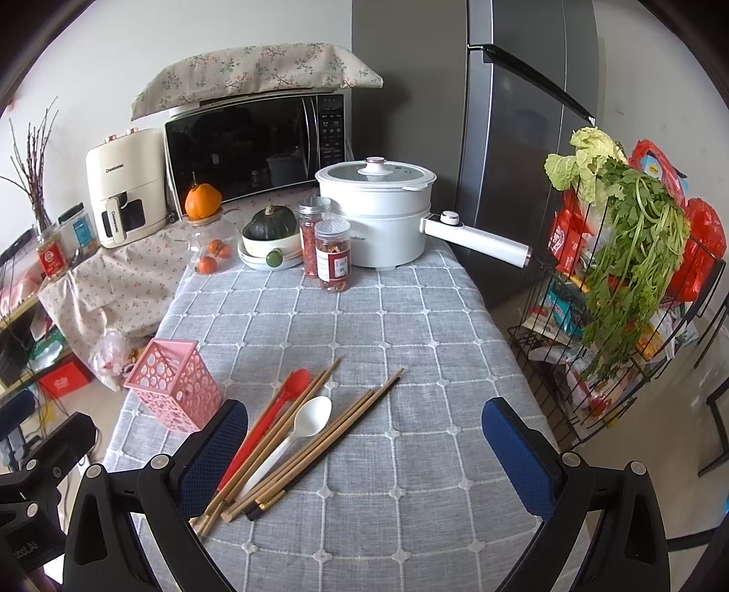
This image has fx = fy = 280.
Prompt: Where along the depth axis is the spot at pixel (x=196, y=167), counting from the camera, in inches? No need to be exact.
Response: approximately 19 inches

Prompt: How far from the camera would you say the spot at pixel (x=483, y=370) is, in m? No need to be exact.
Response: approximately 0.36 metres

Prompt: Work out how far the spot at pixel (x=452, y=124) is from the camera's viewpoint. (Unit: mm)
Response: approximately 527 millimetres

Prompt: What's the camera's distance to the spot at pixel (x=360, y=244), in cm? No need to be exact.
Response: approximately 50 centimetres

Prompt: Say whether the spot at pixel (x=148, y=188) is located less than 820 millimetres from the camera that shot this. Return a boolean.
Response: true

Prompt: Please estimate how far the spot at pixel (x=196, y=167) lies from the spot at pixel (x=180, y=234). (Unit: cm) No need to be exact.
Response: approximately 19 centimetres

